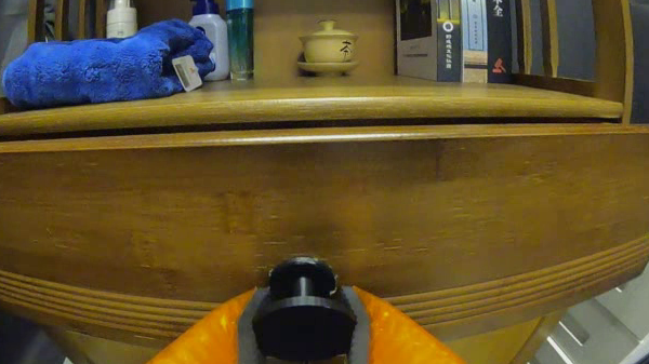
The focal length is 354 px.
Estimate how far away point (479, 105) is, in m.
0.209
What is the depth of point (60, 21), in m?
0.313
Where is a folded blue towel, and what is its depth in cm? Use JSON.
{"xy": [103, 68], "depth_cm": 23.0}
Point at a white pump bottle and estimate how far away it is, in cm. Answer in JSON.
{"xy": [123, 9], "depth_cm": 42.2}
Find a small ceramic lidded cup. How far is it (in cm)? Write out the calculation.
Position in the image: (328, 47)
Edges: (302, 47), (355, 51)
Size in pixels = sqrt((355 - 302)**2 + (51 - 47)**2) = 53 px
True size ~ 7.4 cm
Depth = focal length * true size / size in pixels = 354 * 7.4 / 53 = 49.4 cm
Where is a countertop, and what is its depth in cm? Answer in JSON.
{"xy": [298, 106], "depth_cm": 20.8}
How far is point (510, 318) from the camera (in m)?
0.167
